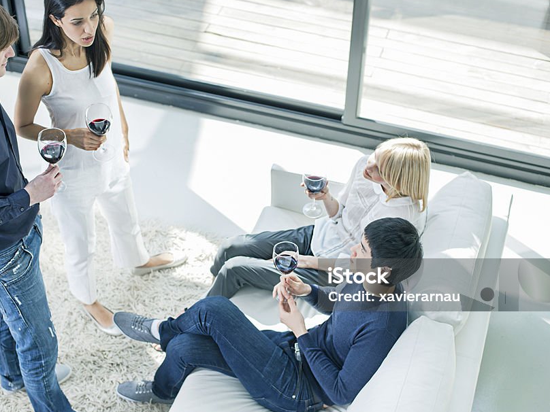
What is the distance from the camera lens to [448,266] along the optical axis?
2.43 metres

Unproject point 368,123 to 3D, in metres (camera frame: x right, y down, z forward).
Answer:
(0.54, -0.48, 4.16)

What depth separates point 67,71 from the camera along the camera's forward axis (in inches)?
101

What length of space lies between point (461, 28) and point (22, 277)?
8.48ft

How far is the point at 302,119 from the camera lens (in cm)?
429

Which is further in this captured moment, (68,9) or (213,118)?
(213,118)

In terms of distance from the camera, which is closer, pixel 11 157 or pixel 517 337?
pixel 11 157

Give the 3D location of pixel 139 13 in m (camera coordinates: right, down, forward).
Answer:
(-0.82, -1.17, 4.34)

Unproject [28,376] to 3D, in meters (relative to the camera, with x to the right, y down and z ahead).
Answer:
(-0.86, 0.59, 2.47)

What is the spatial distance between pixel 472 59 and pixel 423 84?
0.30 metres

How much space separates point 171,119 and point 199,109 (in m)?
0.19

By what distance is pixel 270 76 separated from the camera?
431 centimetres

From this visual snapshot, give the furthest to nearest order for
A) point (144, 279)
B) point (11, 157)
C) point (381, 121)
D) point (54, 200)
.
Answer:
1. point (381, 121)
2. point (144, 279)
3. point (54, 200)
4. point (11, 157)

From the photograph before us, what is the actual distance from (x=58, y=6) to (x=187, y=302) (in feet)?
4.65

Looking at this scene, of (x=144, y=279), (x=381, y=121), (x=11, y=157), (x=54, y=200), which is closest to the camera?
(x=11, y=157)

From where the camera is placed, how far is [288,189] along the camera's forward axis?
3182mm

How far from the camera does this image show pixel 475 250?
8.22ft

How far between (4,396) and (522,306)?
2.24 metres

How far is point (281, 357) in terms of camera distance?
7.83 feet

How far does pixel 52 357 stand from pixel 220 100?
2290mm

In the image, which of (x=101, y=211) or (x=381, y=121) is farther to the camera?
(x=381, y=121)

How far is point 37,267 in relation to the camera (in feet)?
7.78

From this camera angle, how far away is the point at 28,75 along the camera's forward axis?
98.6 inches
